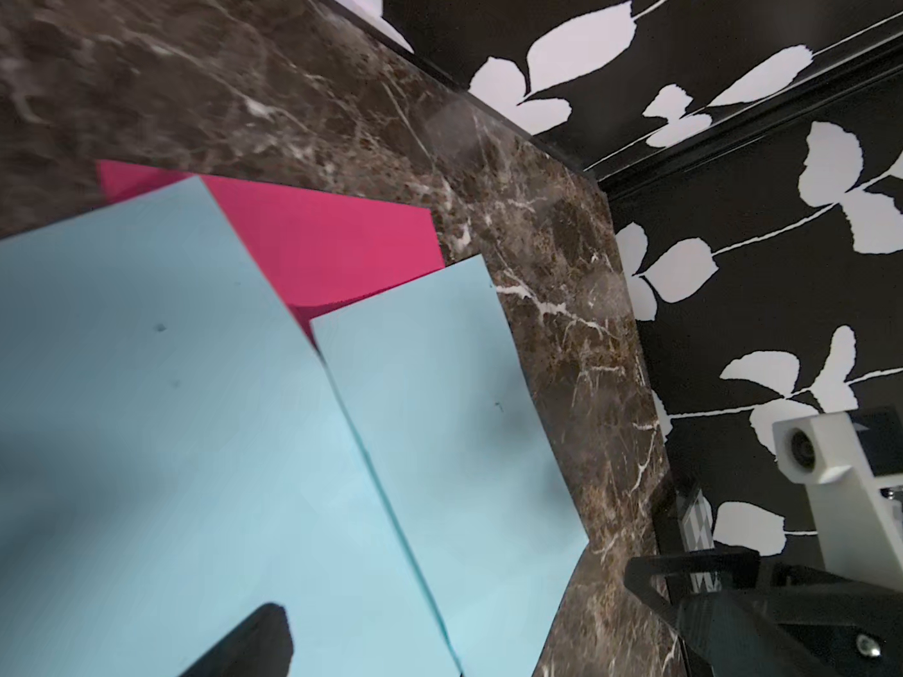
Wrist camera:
<question>From where the fingers are now, what move reaches the pale blue sheet at (90, 434)? Give all three directions. (Unit: m) Use signs: + is right and up and forward.</question>
<answer>(-0.104, 0.025, 0.030)</answer>
